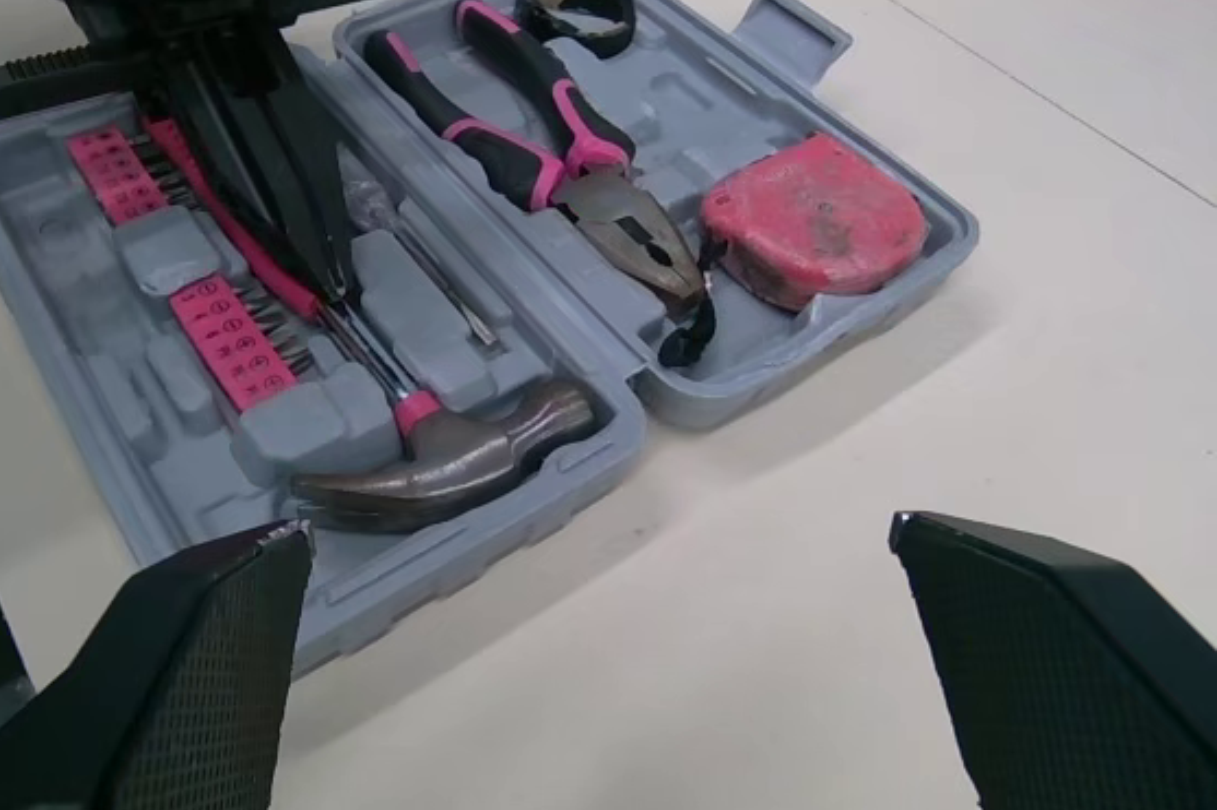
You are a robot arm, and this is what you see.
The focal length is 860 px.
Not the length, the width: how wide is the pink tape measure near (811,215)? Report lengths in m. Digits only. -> 0.060
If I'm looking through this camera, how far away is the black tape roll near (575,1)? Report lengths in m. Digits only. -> 0.337
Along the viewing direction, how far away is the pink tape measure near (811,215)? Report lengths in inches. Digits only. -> 10.0
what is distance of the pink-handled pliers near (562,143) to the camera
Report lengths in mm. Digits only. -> 279
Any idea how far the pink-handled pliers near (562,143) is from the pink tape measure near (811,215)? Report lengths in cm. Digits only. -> 8.3
